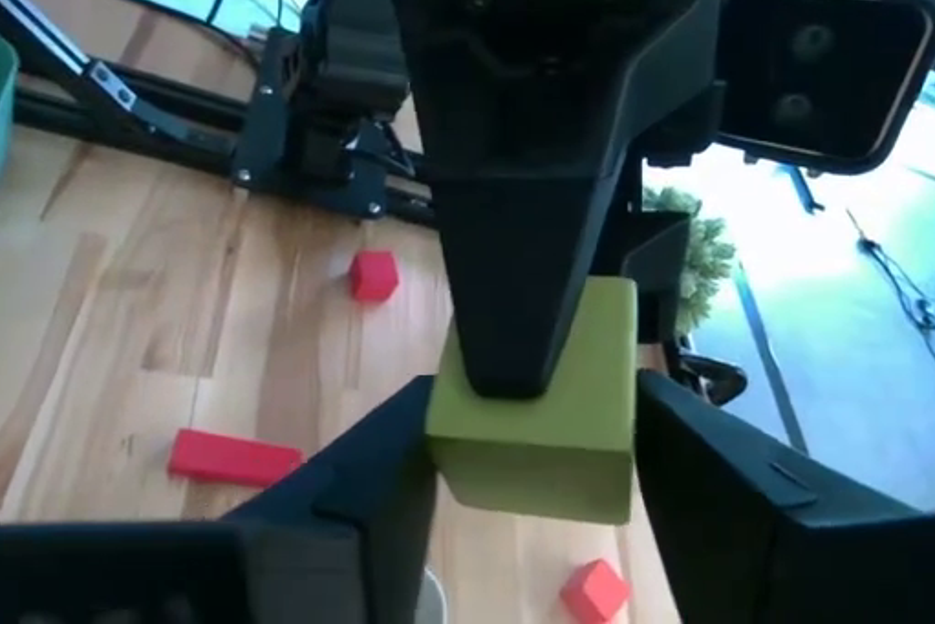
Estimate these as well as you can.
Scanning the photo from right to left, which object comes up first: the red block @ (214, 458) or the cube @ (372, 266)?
The cube
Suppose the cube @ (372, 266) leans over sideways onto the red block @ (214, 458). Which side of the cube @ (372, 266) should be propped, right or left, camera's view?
Left
